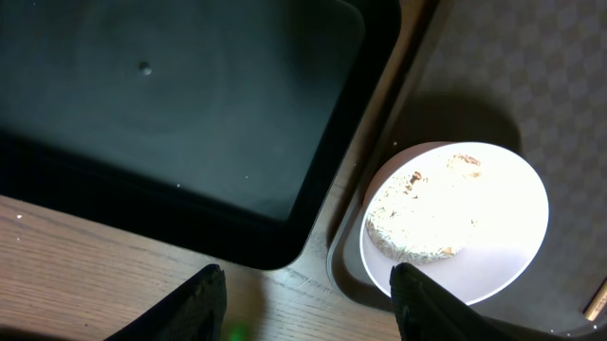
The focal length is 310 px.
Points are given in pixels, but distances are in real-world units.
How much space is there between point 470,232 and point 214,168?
19.7 cm

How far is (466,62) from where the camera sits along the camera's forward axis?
0.673ft

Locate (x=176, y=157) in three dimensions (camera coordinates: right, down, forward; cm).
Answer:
(-9.2, -1.0, 21.9)

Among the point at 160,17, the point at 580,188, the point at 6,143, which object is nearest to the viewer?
the point at 160,17

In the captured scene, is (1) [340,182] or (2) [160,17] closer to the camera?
(2) [160,17]

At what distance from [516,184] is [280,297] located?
206 millimetres

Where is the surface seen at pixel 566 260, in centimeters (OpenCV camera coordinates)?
(22.5, 7.7, 26.3)

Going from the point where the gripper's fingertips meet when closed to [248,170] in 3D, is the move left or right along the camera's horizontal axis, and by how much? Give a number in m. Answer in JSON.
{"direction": "left", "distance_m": 0.041}

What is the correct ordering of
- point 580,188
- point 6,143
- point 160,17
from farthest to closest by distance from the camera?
point 580,188 > point 6,143 > point 160,17

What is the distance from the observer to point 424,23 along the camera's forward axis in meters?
0.197

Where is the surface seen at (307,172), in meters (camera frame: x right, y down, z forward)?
(0.002, 0.001, 0.226)

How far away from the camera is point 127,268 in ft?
0.816

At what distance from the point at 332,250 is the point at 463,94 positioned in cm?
14.7

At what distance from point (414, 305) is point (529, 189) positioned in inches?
7.52

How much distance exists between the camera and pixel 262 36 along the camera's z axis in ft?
0.640

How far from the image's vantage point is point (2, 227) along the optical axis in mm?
232

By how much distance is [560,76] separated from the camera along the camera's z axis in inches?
8.29

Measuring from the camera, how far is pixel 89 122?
0.209 m

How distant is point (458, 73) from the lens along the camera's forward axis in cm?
20.7

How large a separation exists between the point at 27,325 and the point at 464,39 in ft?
1.357

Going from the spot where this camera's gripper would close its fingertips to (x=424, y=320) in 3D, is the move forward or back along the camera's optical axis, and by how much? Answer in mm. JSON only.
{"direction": "back", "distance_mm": 29}

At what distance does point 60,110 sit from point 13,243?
120 mm

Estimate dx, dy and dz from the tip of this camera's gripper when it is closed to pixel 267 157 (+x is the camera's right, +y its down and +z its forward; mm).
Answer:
(-26, -44, 127)

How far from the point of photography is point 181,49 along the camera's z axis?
7.70 inches

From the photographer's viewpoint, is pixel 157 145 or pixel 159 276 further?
pixel 159 276

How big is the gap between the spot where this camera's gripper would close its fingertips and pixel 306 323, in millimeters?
209

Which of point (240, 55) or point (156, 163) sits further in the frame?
point (156, 163)
